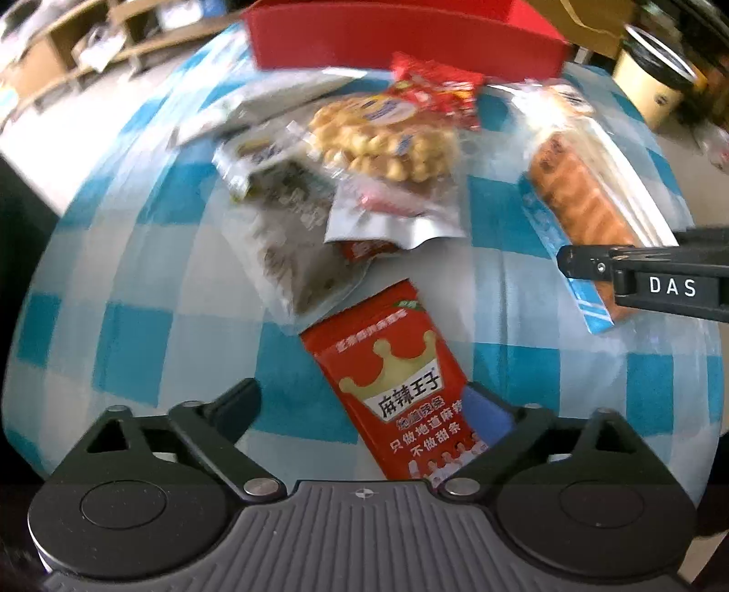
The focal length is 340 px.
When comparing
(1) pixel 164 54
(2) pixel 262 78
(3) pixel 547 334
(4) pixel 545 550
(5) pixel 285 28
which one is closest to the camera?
(4) pixel 545 550

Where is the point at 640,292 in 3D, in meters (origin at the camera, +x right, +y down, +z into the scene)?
(0.107, -0.006, 0.099)

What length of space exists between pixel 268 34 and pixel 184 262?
0.215m

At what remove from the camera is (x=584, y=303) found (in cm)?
16.6

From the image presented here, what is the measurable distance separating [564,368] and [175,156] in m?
0.303

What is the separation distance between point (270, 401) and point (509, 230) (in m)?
0.168

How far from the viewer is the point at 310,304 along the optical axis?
15.7 centimetres

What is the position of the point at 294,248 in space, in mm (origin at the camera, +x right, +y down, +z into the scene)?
(-35, -30, 167)

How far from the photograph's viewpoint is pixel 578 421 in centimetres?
8.2

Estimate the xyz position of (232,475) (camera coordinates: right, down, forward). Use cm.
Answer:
(-2.8, 3.6, 6.3)

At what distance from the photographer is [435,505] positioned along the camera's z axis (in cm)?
5.5

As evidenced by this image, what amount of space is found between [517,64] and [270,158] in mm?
230

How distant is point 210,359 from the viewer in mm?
165

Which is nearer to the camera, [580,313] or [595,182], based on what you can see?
[595,182]

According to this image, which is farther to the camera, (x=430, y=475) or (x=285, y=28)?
(x=285, y=28)

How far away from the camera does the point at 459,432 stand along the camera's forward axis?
15.2 centimetres

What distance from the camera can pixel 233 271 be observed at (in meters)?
0.182

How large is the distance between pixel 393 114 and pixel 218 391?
171 millimetres

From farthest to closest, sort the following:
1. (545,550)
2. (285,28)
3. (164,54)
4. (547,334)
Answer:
(164,54) > (285,28) > (547,334) > (545,550)

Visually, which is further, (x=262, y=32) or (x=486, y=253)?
(x=262, y=32)

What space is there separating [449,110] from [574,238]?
12.4 centimetres

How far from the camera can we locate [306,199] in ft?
0.610

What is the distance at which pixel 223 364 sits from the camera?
0.540ft
